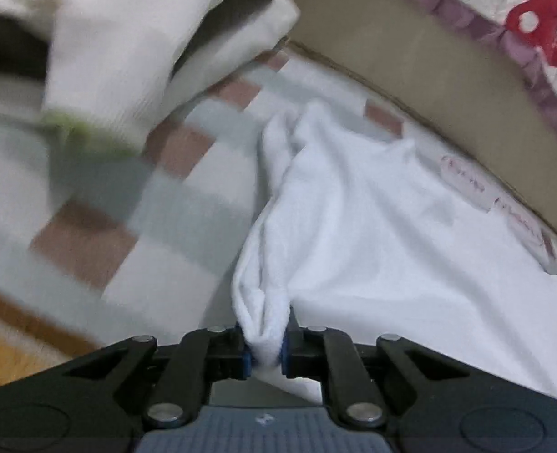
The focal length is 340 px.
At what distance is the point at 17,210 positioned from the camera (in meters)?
0.191

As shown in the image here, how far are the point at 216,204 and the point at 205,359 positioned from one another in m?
0.186

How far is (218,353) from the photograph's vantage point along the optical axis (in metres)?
0.096

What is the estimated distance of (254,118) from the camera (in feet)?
1.159

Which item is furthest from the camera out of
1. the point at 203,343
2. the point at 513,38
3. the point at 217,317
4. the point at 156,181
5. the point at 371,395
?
the point at 513,38

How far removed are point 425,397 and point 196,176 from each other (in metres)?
0.245

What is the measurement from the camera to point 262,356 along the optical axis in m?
0.128

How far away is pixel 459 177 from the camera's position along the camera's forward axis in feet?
1.586

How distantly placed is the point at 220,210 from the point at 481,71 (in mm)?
500

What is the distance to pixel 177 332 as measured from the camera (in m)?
0.192

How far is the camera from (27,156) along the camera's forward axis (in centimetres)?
21.7

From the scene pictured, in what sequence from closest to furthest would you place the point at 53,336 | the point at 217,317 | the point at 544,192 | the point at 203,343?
1. the point at 203,343
2. the point at 53,336
3. the point at 217,317
4. the point at 544,192

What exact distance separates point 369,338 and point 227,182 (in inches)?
6.56

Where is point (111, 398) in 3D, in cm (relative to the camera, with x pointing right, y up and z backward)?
(-3.6, -3.7, -6.0)

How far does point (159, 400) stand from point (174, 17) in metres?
0.195

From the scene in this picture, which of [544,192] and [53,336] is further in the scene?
[544,192]

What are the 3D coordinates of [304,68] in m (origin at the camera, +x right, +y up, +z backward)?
(0.042, 0.247, -0.490)

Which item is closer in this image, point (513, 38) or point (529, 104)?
point (513, 38)

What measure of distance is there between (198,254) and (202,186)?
65 mm

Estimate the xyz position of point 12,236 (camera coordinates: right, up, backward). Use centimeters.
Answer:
(-18.0, -0.4, -18.0)

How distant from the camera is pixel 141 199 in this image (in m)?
0.239

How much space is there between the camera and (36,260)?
17.9 centimetres
